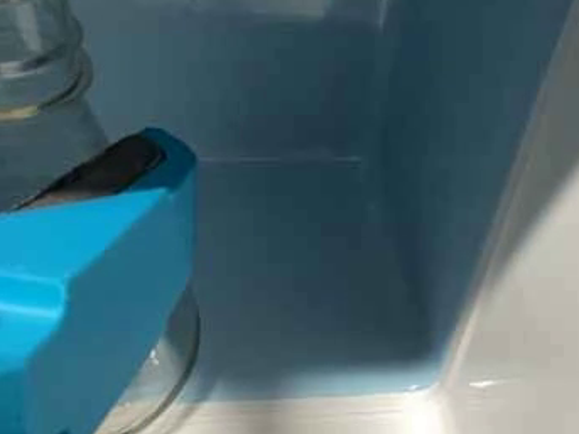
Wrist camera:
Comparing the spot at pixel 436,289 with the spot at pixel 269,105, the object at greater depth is the spot at pixel 269,105.
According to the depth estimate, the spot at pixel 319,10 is 30 cm from the camera.
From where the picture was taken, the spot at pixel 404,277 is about 28 cm away.
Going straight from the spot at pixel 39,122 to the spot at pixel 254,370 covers 12 cm.
